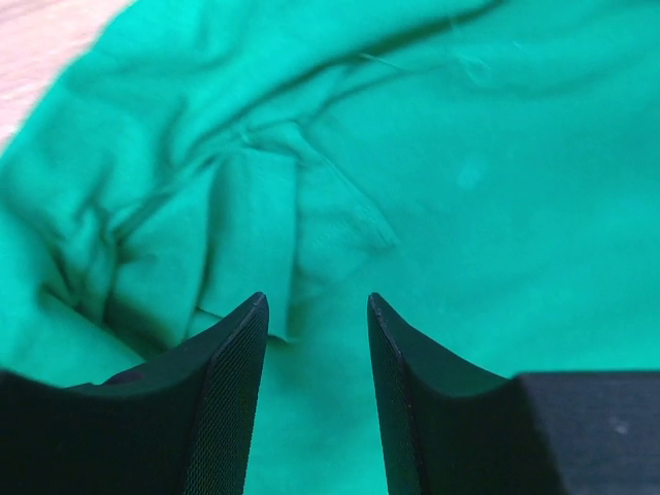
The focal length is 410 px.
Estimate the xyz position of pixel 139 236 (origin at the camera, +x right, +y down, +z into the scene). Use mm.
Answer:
(-83, -7, 172)

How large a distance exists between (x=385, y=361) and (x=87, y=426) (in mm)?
75

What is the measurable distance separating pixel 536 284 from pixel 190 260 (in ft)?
0.553

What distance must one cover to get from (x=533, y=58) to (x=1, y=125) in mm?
240

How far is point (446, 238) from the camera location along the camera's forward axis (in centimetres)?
19.6

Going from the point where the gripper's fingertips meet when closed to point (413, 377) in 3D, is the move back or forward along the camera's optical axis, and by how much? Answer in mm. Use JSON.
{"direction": "back", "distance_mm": 75}

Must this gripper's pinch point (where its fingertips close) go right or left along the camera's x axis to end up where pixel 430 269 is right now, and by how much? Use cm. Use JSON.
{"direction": "right", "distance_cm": 5.4}

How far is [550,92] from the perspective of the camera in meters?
0.186

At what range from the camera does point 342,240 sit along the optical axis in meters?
0.192

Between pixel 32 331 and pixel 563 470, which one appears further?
pixel 32 331

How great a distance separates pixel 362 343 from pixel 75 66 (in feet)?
0.546

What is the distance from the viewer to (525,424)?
3.6 cm

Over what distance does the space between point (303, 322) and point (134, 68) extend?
0.429 ft

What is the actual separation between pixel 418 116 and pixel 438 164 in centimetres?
2.4

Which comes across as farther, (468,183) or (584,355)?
(584,355)

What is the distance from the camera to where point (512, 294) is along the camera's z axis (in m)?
0.203

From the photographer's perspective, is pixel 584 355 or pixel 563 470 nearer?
pixel 563 470

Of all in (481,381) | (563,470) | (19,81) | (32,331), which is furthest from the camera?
(19,81)

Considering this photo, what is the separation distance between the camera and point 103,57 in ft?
0.497

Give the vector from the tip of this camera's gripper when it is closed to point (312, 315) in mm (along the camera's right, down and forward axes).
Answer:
(-3, 12, 49)

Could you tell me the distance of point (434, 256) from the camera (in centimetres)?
19.7

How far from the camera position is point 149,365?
8.4cm

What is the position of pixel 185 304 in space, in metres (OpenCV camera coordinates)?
(-0.067, 0.024, 0.183)

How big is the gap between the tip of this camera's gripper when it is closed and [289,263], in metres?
0.048

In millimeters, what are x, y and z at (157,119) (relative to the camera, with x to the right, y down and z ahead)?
(-70, -53, 161)

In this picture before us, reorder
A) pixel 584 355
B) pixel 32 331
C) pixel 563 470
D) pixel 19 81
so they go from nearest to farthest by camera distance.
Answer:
1. pixel 563 470
2. pixel 32 331
3. pixel 19 81
4. pixel 584 355

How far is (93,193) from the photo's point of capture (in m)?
0.153
